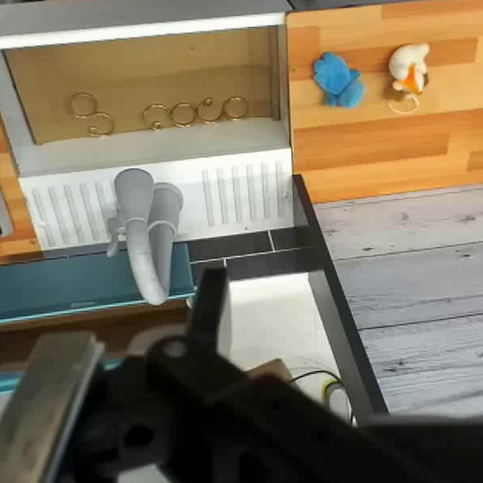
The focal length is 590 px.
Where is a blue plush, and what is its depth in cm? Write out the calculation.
Pixel: (336, 77)
Edge pixels: (325, 52), (352, 107)
Span in the image = √((352 − 325)² + (107 − 52)²) = 61 px
Actual span ≈ 6.8 cm
Distance = focal length × actual span ÷ span in the image = 590 × 6.8 ÷ 61 = 65.8 cm
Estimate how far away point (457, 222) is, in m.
0.755
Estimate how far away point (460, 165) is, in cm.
79.3
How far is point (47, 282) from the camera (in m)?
0.695
